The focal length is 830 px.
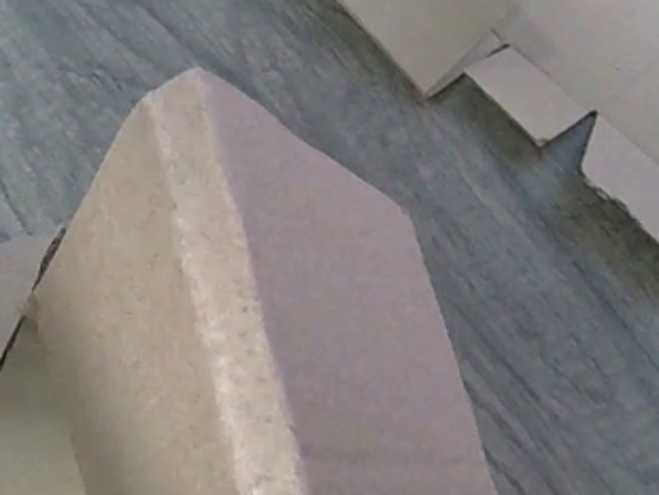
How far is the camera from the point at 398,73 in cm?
36.2

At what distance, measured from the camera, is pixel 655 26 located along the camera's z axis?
0.384 metres

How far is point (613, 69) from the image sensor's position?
37.1cm

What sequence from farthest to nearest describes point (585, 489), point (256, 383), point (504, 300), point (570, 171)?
1. point (570, 171)
2. point (504, 300)
3. point (585, 489)
4. point (256, 383)

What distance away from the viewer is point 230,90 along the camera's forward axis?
0.084 meters

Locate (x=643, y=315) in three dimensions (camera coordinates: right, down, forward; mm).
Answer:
(122, 27, 322)

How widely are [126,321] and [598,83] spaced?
32.1cm

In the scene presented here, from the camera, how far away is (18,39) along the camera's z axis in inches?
13.89

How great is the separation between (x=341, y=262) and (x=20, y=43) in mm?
303

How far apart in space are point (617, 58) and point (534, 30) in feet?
0.126

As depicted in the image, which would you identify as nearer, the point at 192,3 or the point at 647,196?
the point at 647,196

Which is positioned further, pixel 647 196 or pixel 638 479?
pixel 647 196

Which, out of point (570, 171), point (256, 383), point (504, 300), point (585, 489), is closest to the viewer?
point (256, 383)

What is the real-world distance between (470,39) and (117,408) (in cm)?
27.8

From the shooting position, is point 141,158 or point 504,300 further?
point 504,300

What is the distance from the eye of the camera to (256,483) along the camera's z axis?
67 mm

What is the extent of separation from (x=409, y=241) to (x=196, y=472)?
0.053 meters

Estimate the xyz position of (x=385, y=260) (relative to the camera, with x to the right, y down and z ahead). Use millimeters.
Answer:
(7, 2, 106)

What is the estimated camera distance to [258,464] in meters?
0.068

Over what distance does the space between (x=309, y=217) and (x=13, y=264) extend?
0.050 m

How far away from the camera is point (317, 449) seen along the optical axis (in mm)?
72

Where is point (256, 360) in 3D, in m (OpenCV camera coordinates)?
(-0.006, 0.010, 0.071)

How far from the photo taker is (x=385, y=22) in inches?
13.68
